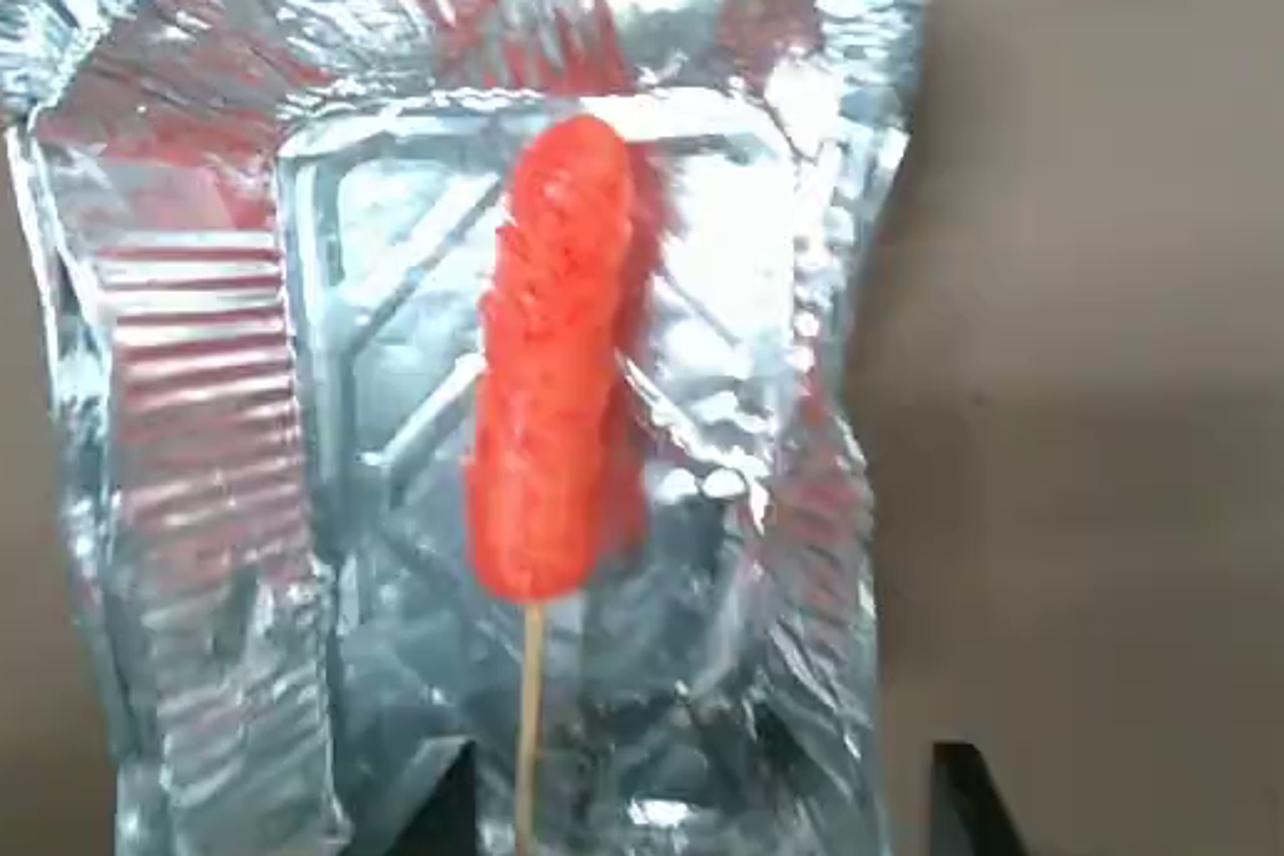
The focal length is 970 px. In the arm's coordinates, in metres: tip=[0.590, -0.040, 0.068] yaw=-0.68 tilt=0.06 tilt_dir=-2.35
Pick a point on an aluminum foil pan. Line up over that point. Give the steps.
Aluminum foil pan: at (195, 421)
Spot straight below the gripper: (726, 644)
Offset right in the picture ≈ -0.104 m
Offset up in the picture ≈ 0.052 m
Picture right, in the arm's axes = (cos(yaw), sin(yaw)) = (cos(-0.68), sin(-0.68)) = (0.778, -0.629)
Picture up, in the arm's axes = (-sin(yaw), cos(yaw)) = (0.629, 0.778)
Move = offset right * picture right + offset up * picture up = -0.104 * (0.778, -0.629) + 0.052 * (0.629, 0.778) = (-0.048, 0.106) m
Goal = tip + move = (0.590, -0.040) + (-0.048, 0.106) = (0.542, 0.066) m
Length of the move = sqrt((-0.048)^2 + 0.106^2) = 0.116 m
Already lined up (within 0.02 m)? 0.116 >= 0.02, so no
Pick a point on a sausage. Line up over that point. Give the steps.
Sausage: at (551, 357)
Spot straight below the gripper: (726, 644)
Offset right in the picture ≈ -0.032 m
Offset up in the picture ≈ 0.064 m
Picture right, in the arm's axes = (cos(yaw), sin(yaw)) = (cos(-0.68), sin(-0.68)) = (0.778, -0.629)
Picture up, in the arm's axes = (-sin(yaw), cos(yaw)) = (0.629, 0.778)
Move = offset right * picture right + offset up * picture up = -0.032 * (0.778, -0.629) + 0.064 * (0.629, 0.778) = (0.015, 0.070) m
Goal = tip + move = (0.590, -0.040) + (0.015, 0.070) = (0.605, 0.030) m
Length of the move = sqrt(0.015^2 + 0.070^2) = 0.072 m
Already lined up (within 0.02 m)? 0.072 >= 0.02, so no
